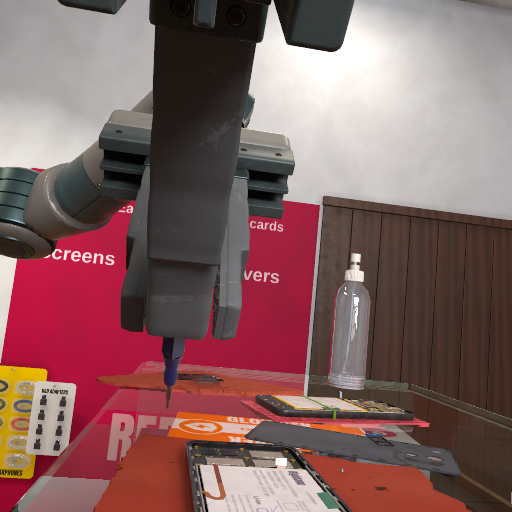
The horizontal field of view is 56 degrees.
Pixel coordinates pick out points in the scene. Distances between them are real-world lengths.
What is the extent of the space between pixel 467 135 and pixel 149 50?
56.89 inches

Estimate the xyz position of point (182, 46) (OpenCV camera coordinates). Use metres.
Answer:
(-0.018, -0.052, 0.120)

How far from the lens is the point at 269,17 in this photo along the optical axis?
6.970 feet

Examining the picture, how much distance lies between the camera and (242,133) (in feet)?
1.14

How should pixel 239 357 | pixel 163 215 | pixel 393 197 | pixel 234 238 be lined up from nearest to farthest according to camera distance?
pixel 163 215 < pixel 234 238 < pixel 239 357 < pixel 393 197

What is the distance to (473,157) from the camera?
2185 mm

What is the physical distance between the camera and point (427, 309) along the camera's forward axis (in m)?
2.07

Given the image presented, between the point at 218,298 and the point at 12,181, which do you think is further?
the point at 12,181

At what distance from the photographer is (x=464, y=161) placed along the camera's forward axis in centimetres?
217.7

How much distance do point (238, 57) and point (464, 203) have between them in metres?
2.24

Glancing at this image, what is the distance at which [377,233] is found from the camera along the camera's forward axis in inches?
81.69

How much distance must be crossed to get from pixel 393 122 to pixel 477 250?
2.207 ft

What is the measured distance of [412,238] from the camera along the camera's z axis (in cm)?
209.3

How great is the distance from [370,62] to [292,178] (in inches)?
25.57

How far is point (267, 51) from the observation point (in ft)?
6.91

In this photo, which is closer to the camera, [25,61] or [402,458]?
[402,458]

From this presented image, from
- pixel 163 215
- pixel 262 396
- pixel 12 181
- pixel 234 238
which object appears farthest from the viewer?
pixel 12 181

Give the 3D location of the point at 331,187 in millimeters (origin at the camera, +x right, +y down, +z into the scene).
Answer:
(324, -294, 2082)

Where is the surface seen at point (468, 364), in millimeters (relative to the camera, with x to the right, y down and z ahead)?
(905, 462, 2068)

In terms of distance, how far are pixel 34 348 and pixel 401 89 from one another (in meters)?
1.88

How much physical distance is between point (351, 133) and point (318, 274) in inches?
25.14

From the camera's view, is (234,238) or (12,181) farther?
(12,181)

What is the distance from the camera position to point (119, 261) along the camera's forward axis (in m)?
1.93
